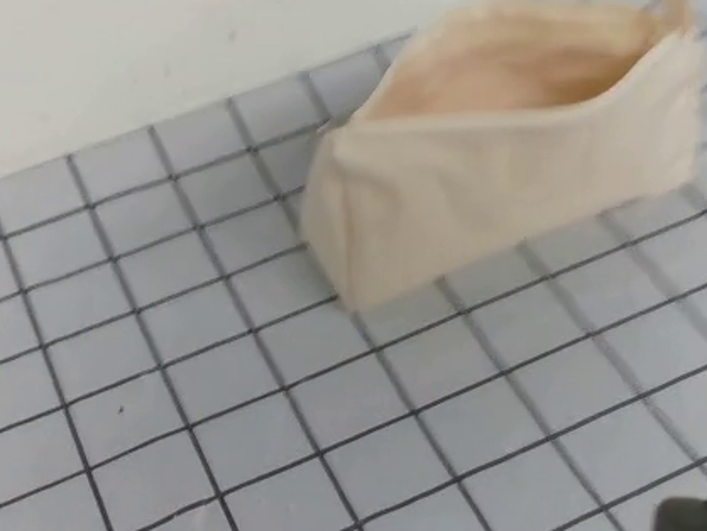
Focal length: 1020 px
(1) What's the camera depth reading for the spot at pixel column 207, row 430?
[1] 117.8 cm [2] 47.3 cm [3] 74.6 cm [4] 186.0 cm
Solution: 2
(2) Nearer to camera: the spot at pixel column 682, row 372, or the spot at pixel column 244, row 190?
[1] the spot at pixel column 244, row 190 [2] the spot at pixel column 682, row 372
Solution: 2
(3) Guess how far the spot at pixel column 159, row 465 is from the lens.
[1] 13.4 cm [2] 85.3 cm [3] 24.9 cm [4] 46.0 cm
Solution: 4
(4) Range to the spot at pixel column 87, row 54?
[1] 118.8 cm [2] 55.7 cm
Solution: 2
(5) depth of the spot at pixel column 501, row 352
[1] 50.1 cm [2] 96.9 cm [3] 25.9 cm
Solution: 1
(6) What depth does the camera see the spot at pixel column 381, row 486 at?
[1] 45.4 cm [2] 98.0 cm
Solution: 1
